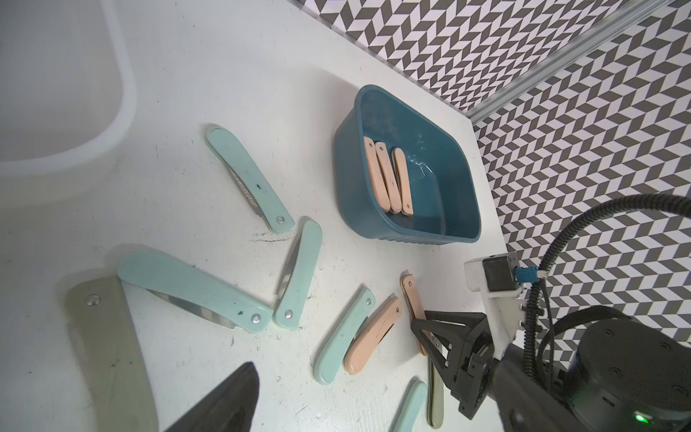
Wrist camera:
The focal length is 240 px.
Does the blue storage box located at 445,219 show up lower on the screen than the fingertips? No.
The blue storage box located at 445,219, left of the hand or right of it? Right, I think.
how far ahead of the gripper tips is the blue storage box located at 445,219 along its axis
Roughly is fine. I'd say 34 centimeters.
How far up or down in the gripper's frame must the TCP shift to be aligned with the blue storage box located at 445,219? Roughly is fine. The gripper should go 9 centimeters down.
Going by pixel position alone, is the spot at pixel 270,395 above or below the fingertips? In the shot, the spot at pixel 270,395 is below the fingertips.
